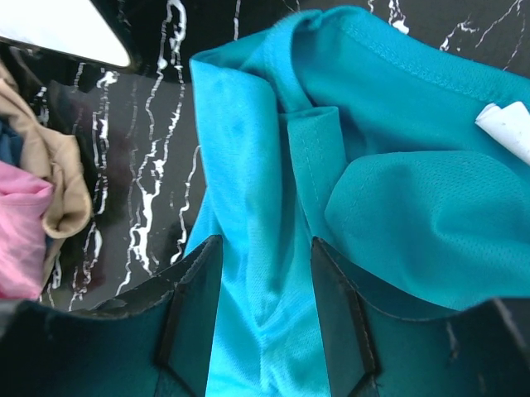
### camera fixed. does the white tag at (507, 124) move left or right to get centred horizontally?
left

### The cloth at (339, 134) is fixed in place; which horizontal direction should the white tag at (507, 124) be shifted to reach it?
left

